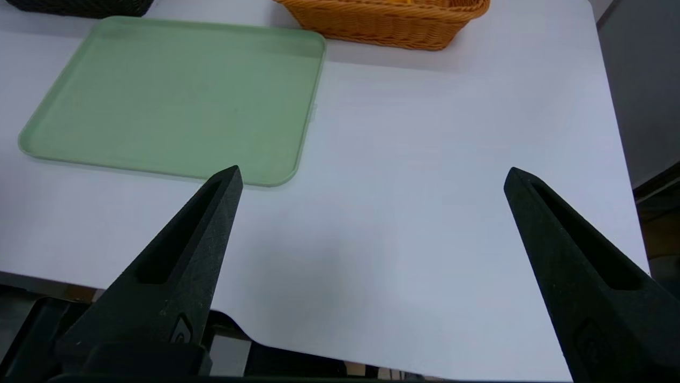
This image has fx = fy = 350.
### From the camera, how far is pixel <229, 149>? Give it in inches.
About 17.7 inches.

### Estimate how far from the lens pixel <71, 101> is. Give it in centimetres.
About 49.6 centimetres.

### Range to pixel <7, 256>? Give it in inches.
About 15.7 inches.

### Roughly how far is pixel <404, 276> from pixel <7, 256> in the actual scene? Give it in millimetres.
About 452 millimetres.

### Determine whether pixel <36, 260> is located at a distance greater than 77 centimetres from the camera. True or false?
False.

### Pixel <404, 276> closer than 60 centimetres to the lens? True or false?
True.

